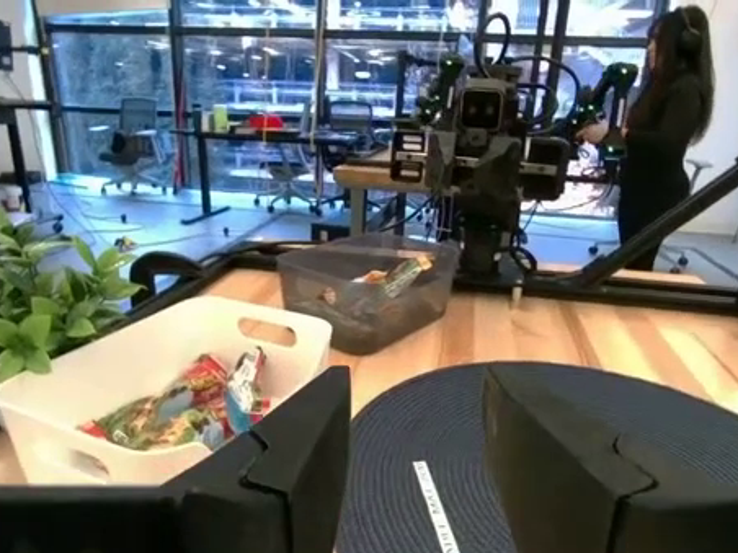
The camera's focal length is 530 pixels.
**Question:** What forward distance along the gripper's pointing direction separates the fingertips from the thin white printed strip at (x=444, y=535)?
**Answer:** About 154 mm

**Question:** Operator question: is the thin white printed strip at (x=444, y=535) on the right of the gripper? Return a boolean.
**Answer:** True

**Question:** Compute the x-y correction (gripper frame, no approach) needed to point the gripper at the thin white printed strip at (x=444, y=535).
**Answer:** 34 mm to the right and 187 mm down

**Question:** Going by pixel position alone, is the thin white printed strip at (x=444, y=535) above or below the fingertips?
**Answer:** Below

